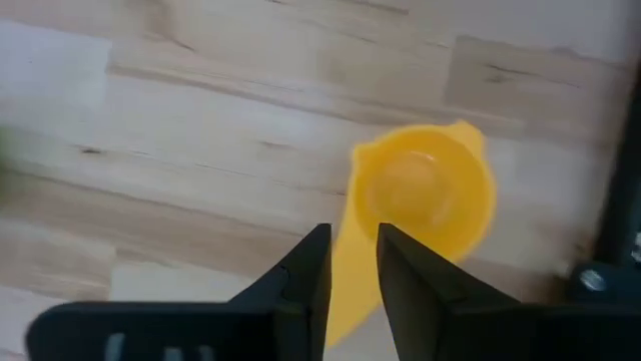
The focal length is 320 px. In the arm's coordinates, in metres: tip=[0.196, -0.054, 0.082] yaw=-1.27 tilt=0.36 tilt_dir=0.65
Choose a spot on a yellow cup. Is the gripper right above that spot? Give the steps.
Yellow cup: at (422, 190)
Going straight down, the gripper lands at: (360, 213)
Offset right in the image: about 0.035 m
Offset up in the image: about 0.013 m
Image right, in the arm's axes = (cos(yaw), sin(yaw)) = (cos(-1.27), sin(-1.27)) = (0.296, -0.955)
Image up, in the arm's axes = (-sin(yaw), cos(yaw)) = (0.955, 0.296)
Move = offset right * image right + offset up * image up = 0.035 * (0.296, -0.955) + 0.013 * (0.955, 0.296) = (0.023, -0.030) m
Target = tip + move = (0.196, -0.054) + (0.023, -0.030) = (0.219, -0.084) m
Distance to move = sqrt(0.023^2 + (-0.030)^2) = 0.038 m
Lined up (within 0.02 m)? 0.038 >= 0.02, so no
